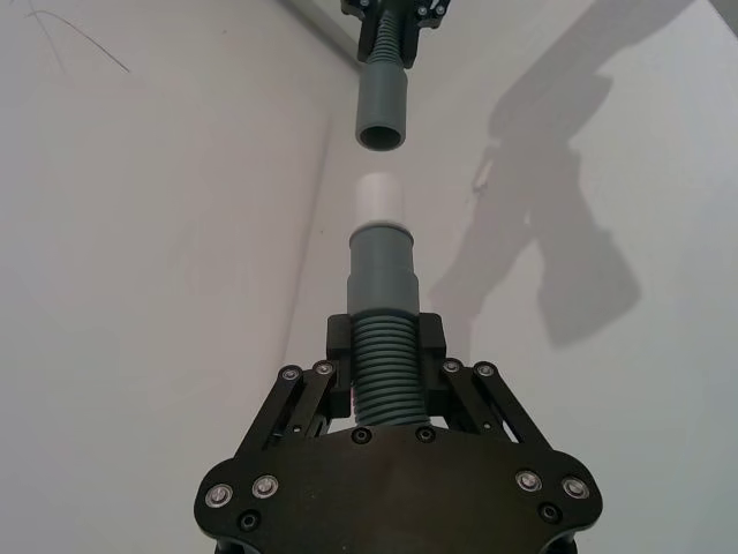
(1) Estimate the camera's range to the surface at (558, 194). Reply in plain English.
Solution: Looking through the camera, the surface at (558, 194) is about 35.0 centimeters away.
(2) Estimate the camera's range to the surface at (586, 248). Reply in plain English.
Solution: Looking through the camera, the surface at (586, 248) is about 30.9 centimeters away.
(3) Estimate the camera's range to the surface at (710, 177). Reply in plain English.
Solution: Looking through the camera, the surface at (710, 177) is about 26.6 centimeters away.
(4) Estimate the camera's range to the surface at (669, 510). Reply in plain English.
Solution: Looking through the camera, the surface at (669, 510) is about 19.7 centimeters away.
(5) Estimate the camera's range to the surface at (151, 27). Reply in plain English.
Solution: Looking through the camera, the surface at (151, 27) is about 60.7 centimeters away.
